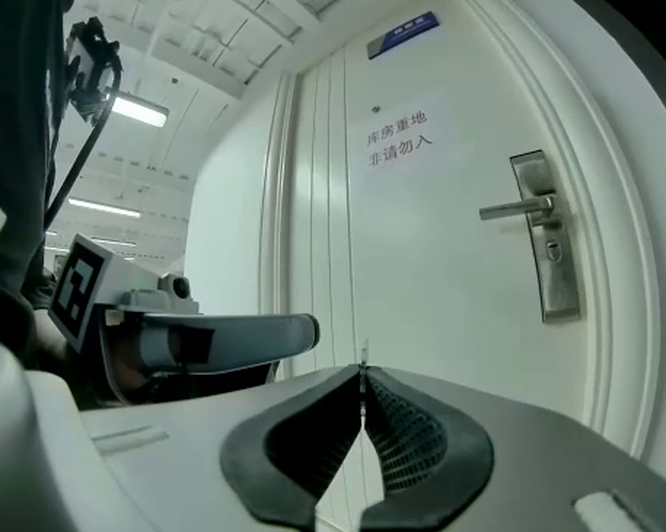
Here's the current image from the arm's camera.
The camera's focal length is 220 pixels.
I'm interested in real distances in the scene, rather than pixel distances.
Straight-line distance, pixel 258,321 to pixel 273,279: 698 mm.
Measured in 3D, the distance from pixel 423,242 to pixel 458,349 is 244 mm.
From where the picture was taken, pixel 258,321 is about 122 mm away.
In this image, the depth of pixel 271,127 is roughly 949 mm.
